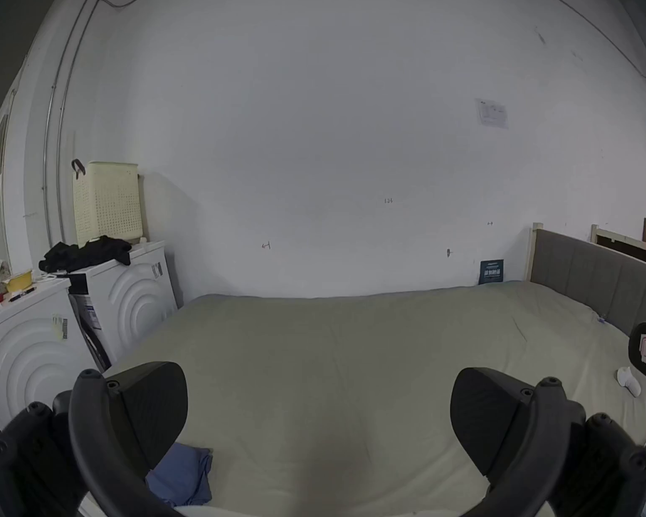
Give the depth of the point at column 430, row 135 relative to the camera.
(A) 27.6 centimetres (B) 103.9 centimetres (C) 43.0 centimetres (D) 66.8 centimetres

(B) 103.9 centimetres

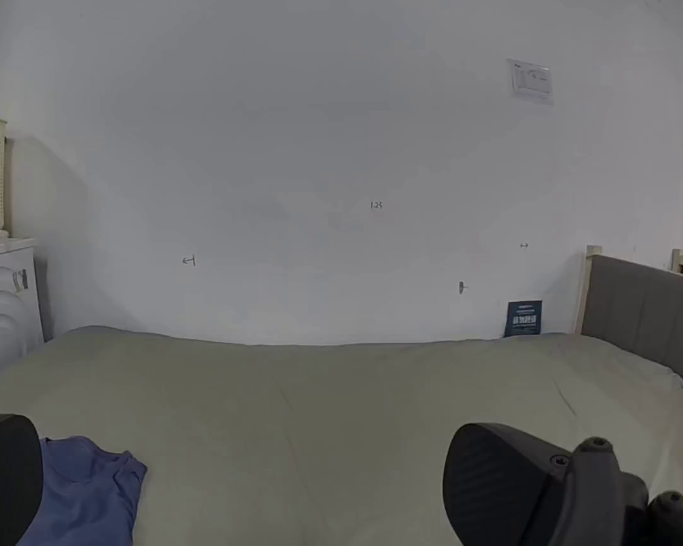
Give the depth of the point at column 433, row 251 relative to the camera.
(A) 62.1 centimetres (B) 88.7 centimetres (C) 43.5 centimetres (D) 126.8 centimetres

(D) 126.8 centimetres

